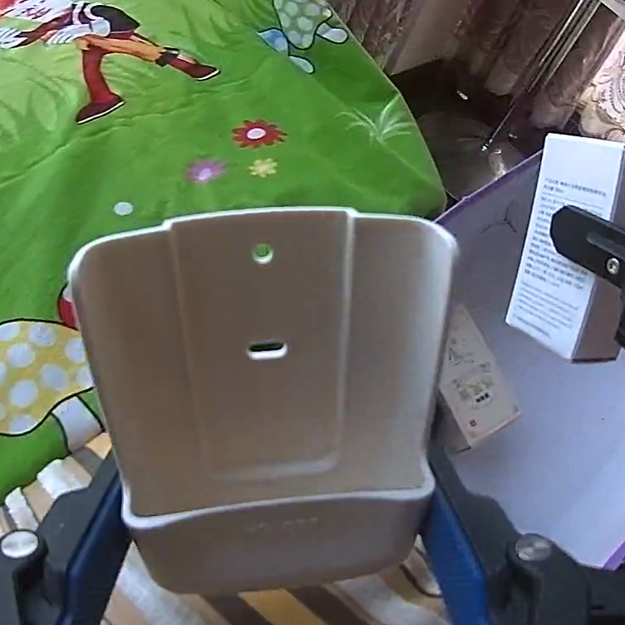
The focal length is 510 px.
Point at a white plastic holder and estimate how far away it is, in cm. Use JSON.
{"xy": [263, 355], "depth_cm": 9.5}
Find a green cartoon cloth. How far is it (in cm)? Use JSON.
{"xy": [65, 66], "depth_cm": 32.1}
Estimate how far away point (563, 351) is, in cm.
17.2
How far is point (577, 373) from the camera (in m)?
0.412
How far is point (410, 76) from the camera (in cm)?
143.4
